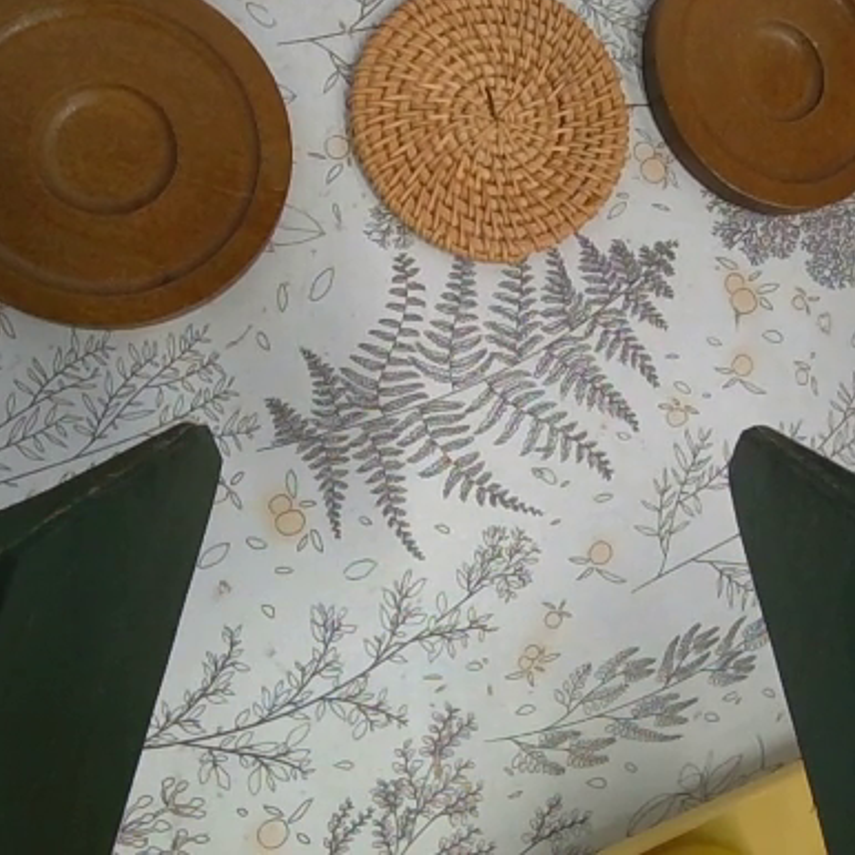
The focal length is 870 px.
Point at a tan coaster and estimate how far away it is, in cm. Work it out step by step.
Pixel: (490, 125)
Opposite edges: (389, 18), (588, 217)
Apparent span = √((588 - 389)² + (217 - 18)²) = 281 px
True span ≈ 9.4 cm
Distance from the camera = focal length × true span / apparent span = 870 × 9.4 / 281 = 29.1 cm
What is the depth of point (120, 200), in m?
0.256
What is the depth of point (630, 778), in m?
0.294
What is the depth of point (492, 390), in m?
0.292
